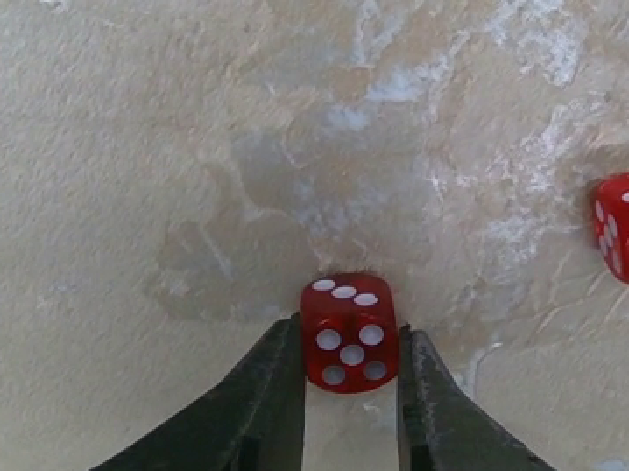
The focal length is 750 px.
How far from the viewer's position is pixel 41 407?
16.5cm

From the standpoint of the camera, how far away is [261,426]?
95 millimetres

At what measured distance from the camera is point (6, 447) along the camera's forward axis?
6.65 inches

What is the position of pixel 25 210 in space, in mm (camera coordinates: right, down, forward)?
(-54, -5, 148)

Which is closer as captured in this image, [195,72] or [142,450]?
[142,450]

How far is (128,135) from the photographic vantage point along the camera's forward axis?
142 mm

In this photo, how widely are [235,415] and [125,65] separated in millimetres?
70

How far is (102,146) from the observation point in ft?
0.468

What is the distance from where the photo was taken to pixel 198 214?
0.148 metres

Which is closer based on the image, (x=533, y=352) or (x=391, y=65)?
(x=391, y=65)

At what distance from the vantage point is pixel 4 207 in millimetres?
148

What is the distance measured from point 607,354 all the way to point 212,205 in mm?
90

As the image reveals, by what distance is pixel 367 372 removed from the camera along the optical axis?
145 mm

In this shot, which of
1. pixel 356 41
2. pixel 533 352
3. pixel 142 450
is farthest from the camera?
pixel 533 352

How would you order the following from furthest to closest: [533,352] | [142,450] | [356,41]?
[533,352] → [356,41] → [142,450]

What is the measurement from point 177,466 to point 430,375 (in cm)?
4.6

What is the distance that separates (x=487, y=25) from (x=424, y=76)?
1.5 cm

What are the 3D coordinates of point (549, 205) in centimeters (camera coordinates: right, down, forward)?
(4.7, -0.6, 14.6)

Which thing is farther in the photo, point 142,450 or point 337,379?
point 337,379

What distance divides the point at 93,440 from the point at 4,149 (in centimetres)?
6.5

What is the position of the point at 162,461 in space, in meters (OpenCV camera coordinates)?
(-0.016, 0.024, 0.084)

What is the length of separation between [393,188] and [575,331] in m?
0.052

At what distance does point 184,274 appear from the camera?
0.153 meters
